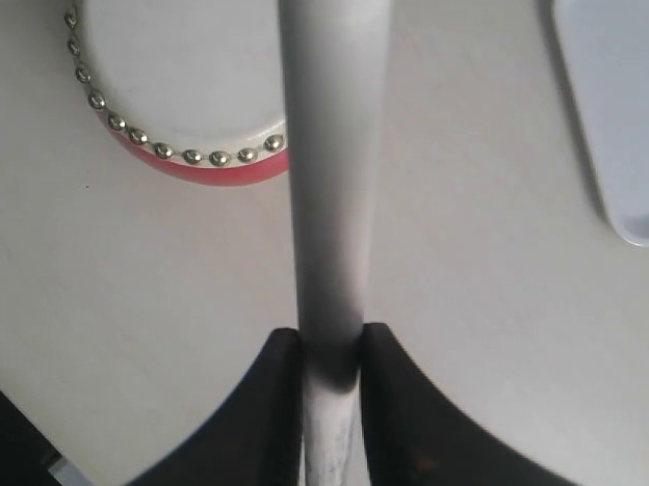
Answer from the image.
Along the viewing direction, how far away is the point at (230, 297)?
Around 336 millimeters
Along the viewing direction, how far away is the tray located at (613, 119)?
Around 355 millimeters
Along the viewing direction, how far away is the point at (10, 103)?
Around 307 millimeters
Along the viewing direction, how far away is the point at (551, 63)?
Around 346 millimeters
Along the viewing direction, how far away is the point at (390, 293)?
Around 349 millimeters
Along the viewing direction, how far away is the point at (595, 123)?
Around 354 millimeters
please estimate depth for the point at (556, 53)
Around 346 millimeters
